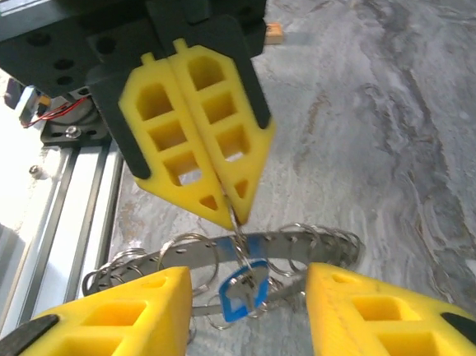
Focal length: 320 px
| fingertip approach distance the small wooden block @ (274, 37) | 38.1 centimetres |
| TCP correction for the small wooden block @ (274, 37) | right: 3.9 centimetres, then up: 3.7 centimetres |
